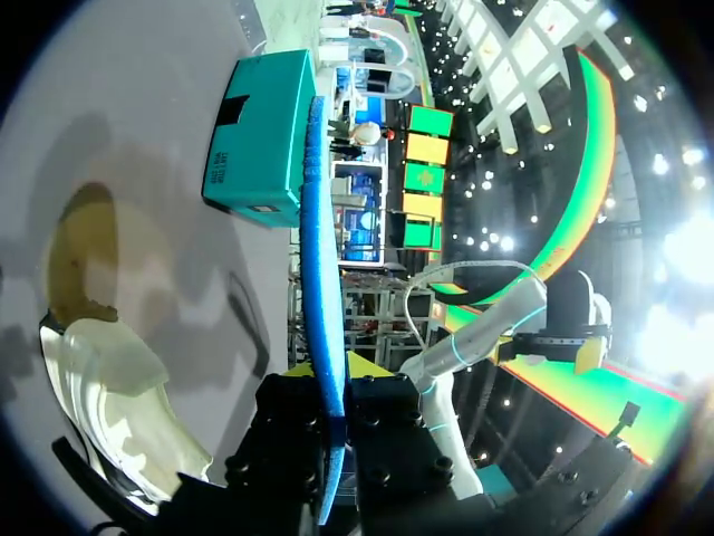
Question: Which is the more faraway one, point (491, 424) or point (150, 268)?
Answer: Point (491, 424).

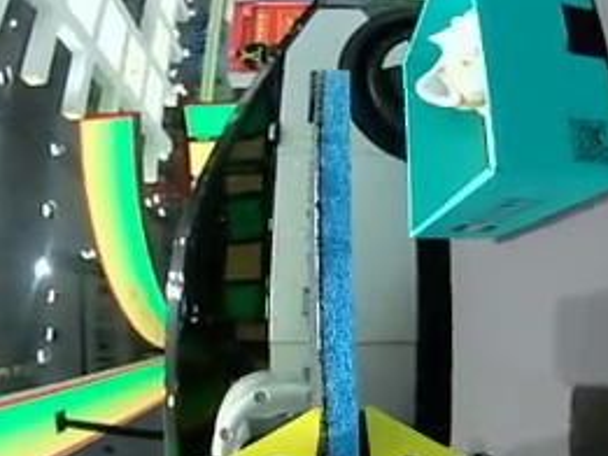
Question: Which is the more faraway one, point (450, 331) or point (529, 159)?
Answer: Point (450, 331).

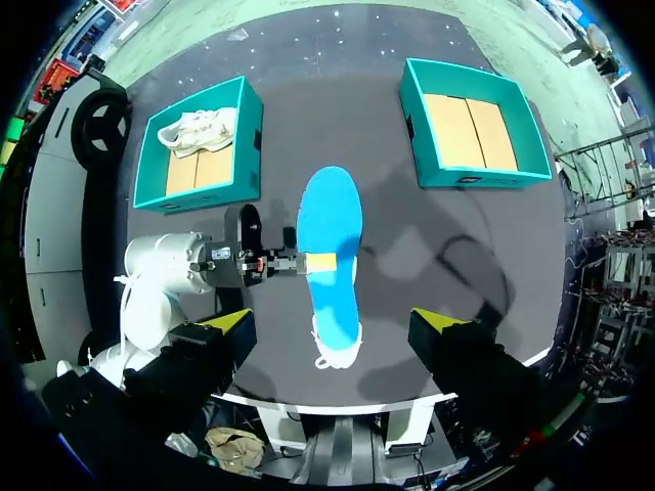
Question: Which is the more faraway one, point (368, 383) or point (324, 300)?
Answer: Point (368, 383).

